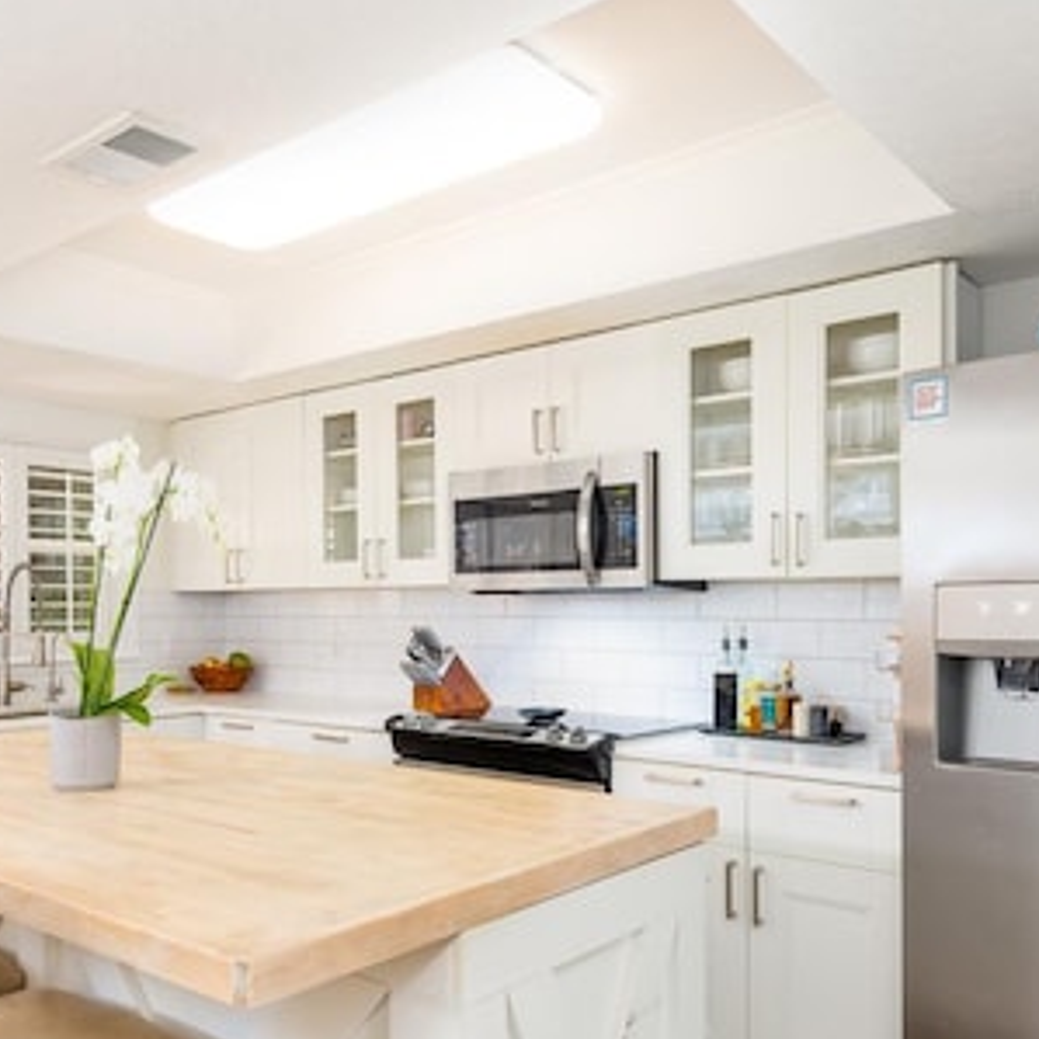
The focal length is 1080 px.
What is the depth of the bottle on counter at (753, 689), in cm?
326.0
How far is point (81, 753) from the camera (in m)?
1.906
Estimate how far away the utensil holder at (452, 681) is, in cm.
366.1
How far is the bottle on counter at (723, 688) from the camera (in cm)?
335.0
